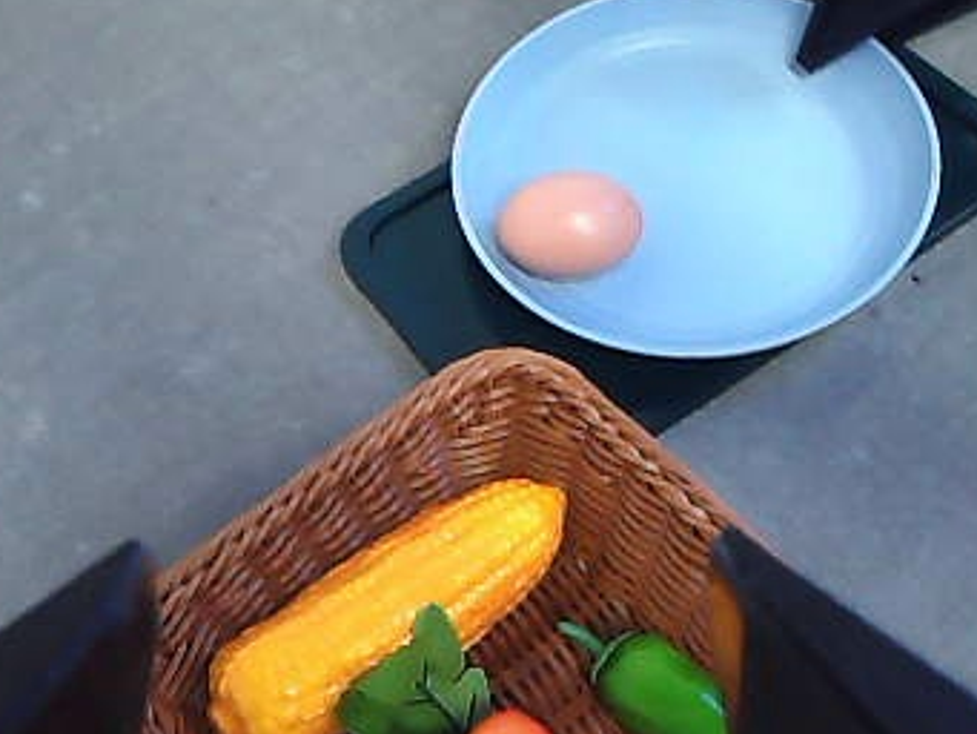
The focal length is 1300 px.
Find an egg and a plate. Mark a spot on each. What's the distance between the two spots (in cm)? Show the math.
Egg: at (571, 227), depth ≈ 54.2 cm
Plate: at (780, 184), depth ≈ 58.4 cm
Offset in the image plane ≈ 10.0 cm
Depth offset = 58.4 - 54.2 = 4.2 cm
Distance = √(offset in the image plane² + depth offset²) = √(10.0² + 4.2²) = 10.8 cm
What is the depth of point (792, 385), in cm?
52.7
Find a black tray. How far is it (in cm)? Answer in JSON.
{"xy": [405, 256], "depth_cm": 58.4}
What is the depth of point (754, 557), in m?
0.12
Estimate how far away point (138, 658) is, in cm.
11.5
